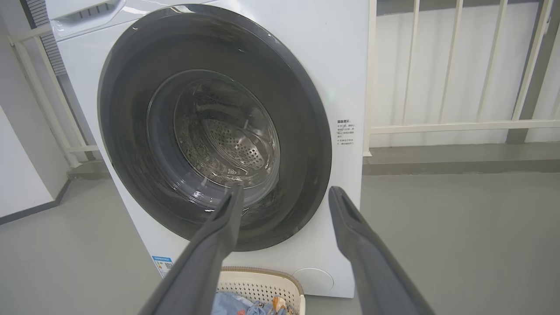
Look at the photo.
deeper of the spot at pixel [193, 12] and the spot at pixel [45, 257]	spot at pixel [45, 257]
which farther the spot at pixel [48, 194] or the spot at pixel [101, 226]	spot at pixel [48, 194]
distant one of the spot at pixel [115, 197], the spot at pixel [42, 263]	spot at pixel [115, 197]
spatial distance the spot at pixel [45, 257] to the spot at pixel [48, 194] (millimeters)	555
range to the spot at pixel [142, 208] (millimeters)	541
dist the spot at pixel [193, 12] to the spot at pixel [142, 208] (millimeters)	467
